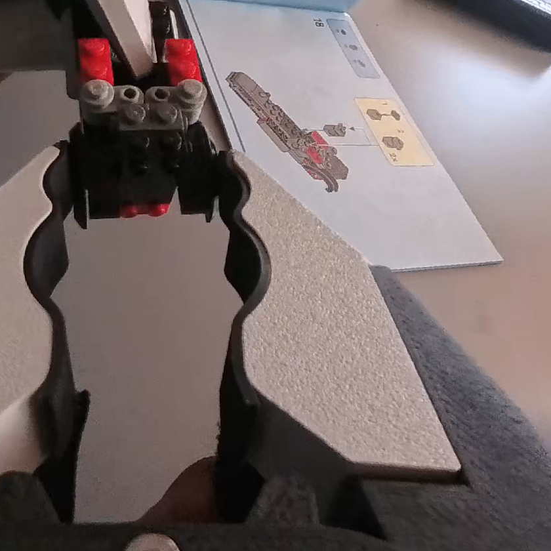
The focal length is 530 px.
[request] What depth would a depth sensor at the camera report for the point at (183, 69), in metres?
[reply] 0.131 metres
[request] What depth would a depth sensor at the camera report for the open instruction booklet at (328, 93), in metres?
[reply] 0.310 metres
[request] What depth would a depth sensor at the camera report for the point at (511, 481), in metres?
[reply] 0.075 metres
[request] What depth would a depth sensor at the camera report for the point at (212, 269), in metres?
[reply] 0.219 metres
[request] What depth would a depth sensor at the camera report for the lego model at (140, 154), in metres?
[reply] 0.123 metres
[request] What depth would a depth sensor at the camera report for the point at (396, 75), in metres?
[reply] 0.351 metres
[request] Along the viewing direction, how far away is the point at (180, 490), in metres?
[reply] 0.173 metres
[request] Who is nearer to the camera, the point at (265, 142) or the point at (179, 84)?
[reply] the point at (179, 84)
